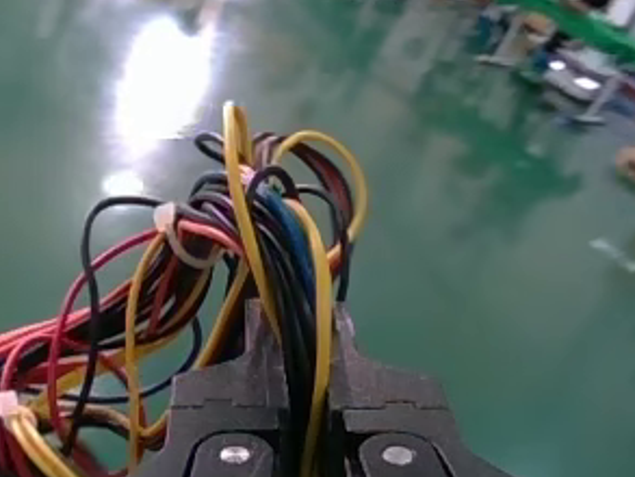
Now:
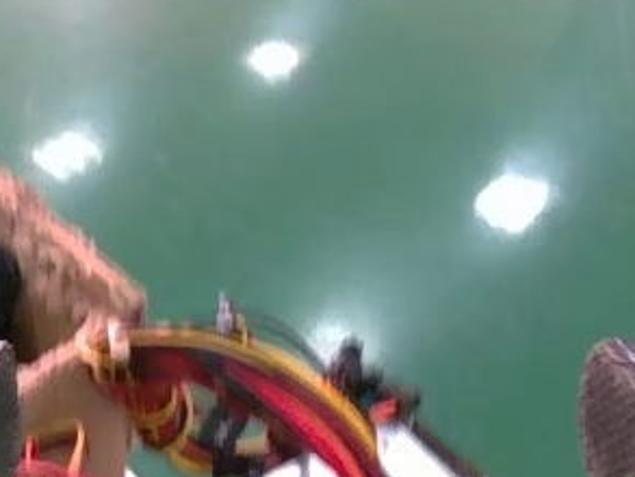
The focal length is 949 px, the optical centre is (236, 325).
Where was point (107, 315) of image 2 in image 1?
out of view
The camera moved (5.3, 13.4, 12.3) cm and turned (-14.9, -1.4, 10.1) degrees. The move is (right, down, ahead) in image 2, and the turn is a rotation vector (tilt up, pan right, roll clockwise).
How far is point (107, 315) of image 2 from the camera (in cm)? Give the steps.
In image 1: out of view, so can't triangulate
Depth by eye: about 38.6 cm
